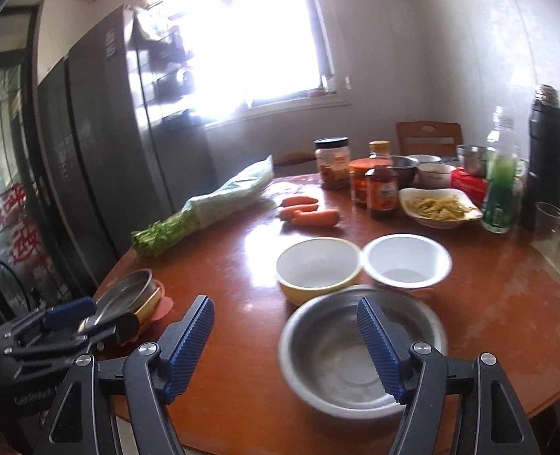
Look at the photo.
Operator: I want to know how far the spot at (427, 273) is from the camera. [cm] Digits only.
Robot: 26.2
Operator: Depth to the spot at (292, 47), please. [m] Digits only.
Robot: 1.268
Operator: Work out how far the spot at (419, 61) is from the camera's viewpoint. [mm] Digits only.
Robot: 1083
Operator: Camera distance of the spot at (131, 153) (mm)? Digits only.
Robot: 897
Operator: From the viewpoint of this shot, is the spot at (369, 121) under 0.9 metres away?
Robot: No
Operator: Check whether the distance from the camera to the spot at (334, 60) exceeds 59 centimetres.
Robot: Yes
